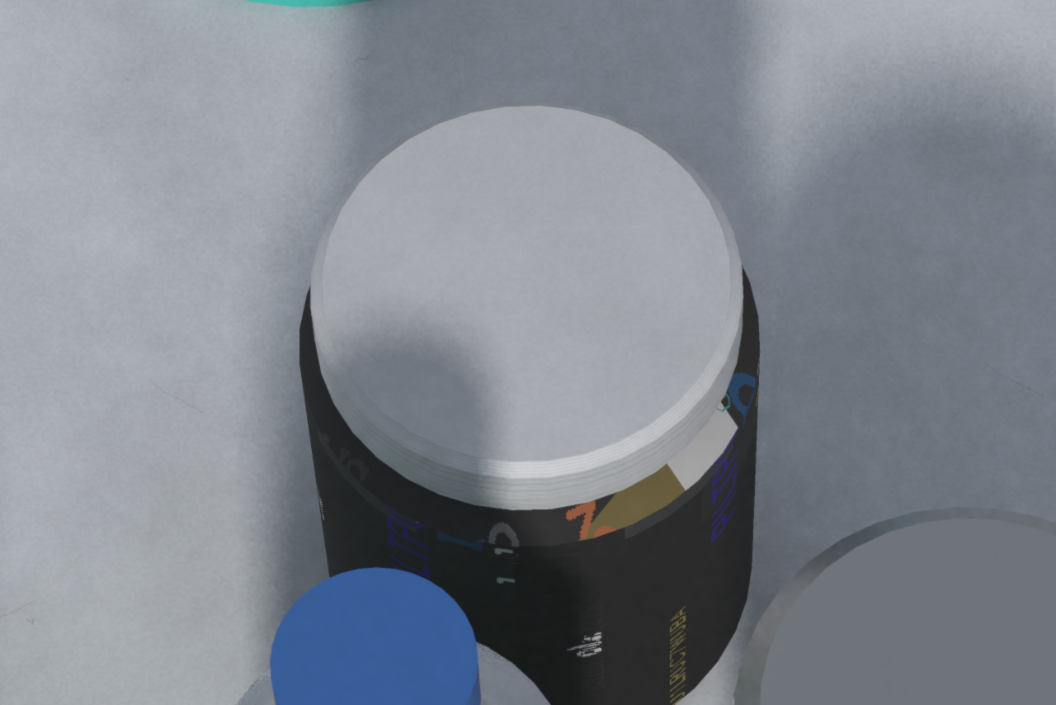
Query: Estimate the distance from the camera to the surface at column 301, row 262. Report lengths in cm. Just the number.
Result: 88.9
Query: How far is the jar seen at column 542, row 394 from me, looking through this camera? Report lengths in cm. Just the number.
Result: 75.4
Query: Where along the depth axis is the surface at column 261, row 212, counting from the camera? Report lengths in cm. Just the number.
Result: 89.5
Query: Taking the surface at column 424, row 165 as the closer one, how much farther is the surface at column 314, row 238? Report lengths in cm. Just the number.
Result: 11.7
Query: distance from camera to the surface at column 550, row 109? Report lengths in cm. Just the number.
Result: 77.9
